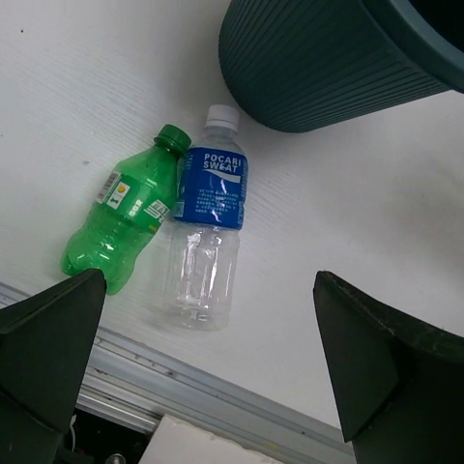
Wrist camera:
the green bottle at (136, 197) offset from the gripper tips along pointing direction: 5.6 in
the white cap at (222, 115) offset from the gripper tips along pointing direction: 9.1 in
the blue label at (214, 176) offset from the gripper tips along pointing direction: 6.8 in
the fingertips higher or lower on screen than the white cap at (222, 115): lower
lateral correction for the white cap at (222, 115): 0.2 in right
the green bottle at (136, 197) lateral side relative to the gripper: left
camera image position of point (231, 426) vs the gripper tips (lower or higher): lower
